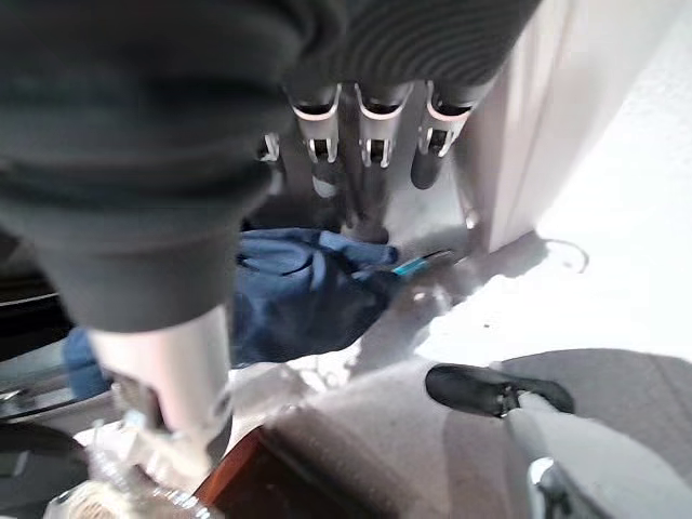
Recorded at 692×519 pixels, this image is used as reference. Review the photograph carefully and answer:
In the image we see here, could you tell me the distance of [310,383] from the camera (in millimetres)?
681

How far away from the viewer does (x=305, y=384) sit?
2.248 feet

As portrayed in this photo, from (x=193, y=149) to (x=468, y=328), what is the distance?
604 millimetres

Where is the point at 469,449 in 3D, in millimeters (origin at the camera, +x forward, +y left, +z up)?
(558, -228, -281)

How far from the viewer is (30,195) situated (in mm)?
51

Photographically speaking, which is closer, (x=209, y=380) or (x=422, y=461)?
(x=209, y=380)

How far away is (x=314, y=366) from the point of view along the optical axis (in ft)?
2.25

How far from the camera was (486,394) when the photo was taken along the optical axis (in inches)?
20.67

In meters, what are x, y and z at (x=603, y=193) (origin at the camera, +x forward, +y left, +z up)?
(0.549, -0.440, 0.134)

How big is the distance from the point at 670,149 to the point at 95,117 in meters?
0.75

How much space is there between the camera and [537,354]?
0.55 meters

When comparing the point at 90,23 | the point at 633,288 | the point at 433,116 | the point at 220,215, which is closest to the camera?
the point at 90,23

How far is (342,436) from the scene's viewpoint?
64.0 centimetres

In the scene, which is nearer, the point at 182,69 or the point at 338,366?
the point at 182,69

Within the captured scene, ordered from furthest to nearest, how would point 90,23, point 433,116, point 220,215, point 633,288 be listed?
point 633,288
point 433,116
point 220,215
point 90,23

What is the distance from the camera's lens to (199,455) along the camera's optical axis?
3.18 inches

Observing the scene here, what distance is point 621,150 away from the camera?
1.796ft

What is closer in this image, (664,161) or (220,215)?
(220,215)

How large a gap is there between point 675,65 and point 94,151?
0.82m

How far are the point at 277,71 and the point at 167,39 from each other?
0.02 meters

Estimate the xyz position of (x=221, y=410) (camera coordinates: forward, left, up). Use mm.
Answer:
(80, 25, -31)

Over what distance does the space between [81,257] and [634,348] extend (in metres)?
0.68
